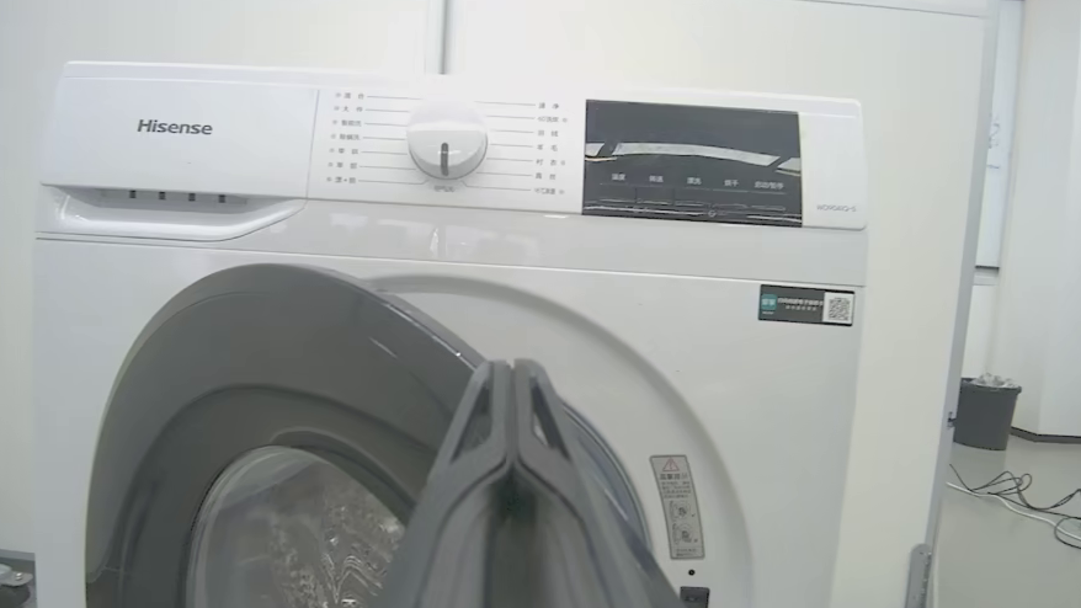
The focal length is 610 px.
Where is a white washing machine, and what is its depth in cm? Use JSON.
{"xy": [328, 233], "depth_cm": 38.7}
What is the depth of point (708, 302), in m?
0.390
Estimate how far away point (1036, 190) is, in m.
2.581
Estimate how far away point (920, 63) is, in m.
0.973
